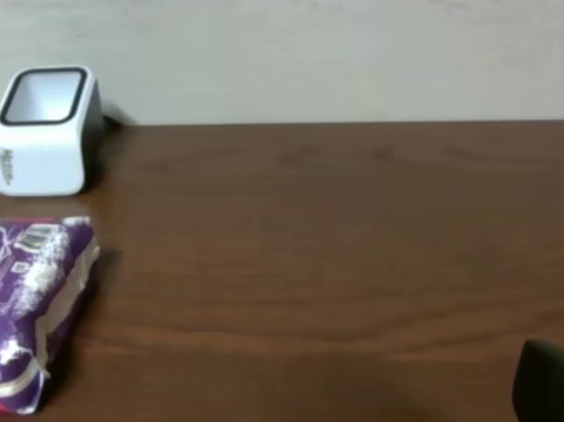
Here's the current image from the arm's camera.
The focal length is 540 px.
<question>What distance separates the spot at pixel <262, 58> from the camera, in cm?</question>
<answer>57.4</answer>
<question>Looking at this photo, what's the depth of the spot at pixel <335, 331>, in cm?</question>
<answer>34.0</answer>
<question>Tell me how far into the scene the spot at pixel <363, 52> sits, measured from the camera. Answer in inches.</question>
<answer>22.5</answer>
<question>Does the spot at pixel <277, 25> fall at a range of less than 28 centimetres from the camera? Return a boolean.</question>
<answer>false</answer>
